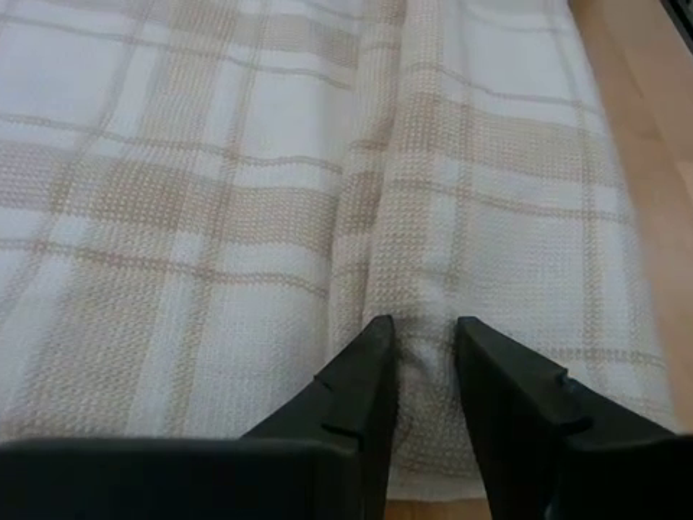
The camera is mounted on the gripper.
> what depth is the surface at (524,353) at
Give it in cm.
8.2
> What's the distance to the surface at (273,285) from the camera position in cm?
11.7
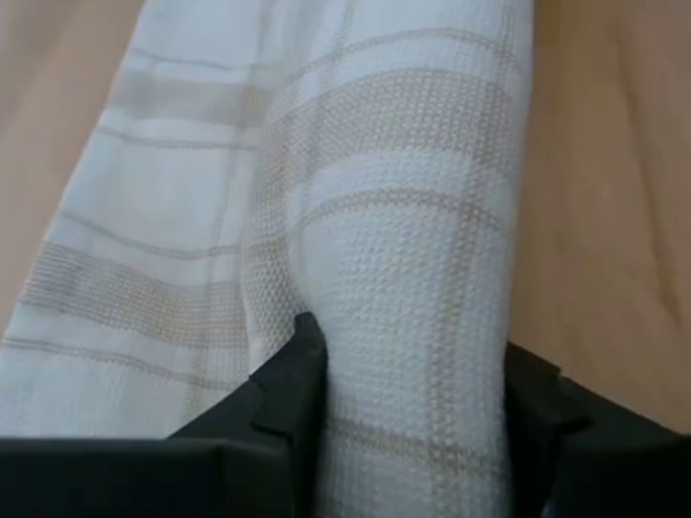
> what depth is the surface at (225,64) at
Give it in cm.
17.3
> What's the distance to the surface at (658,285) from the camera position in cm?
11.0
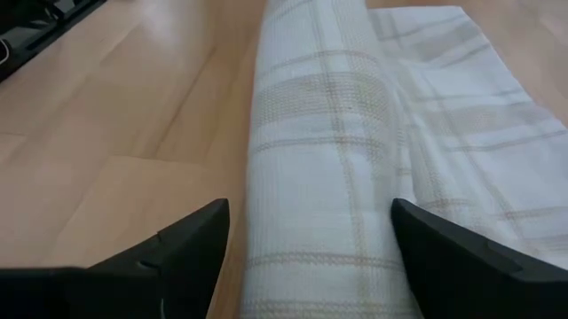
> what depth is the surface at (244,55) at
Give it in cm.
20.2
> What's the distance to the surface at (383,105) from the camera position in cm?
13.2
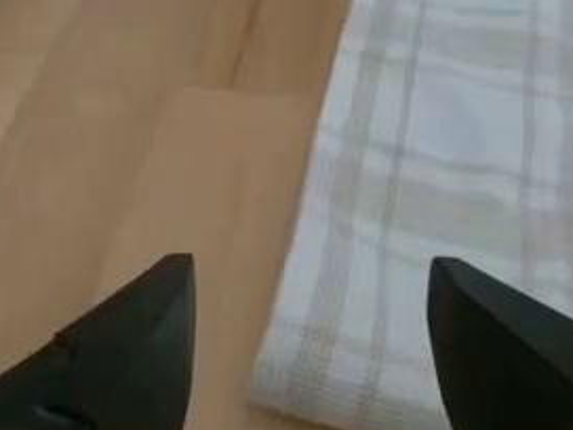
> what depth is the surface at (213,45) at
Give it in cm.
23.6
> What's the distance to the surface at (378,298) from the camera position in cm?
18.2
